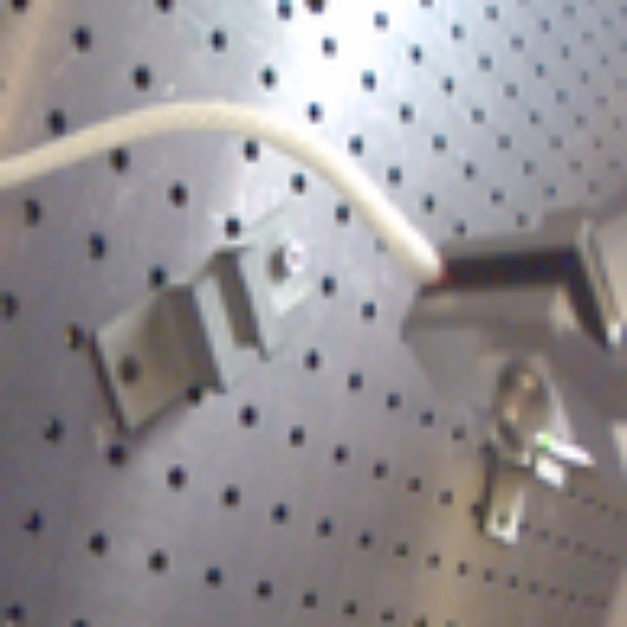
**I'm wondering how far the spot at pixel (x=158, y=151) is from the grey clip at (x=210, y=326). (in centimeters)**
approx. 5.5 cm

**Looking at this photo, what's the depth of the spot at pixel (x=423, y=126) (centimeters)?**
approx. 32.5 cm

**For this image, is the camera closer to the spot at pixel (x=455, y=93) or not, when compared with the grey clip at (x=210, y=326)?**
no

**Which of the spot at pixel (x=54, y=177) and the spot at pixel (x=416, y=462) is at the front, depth-wise?**
the spot at pixel (x=54, y=177)

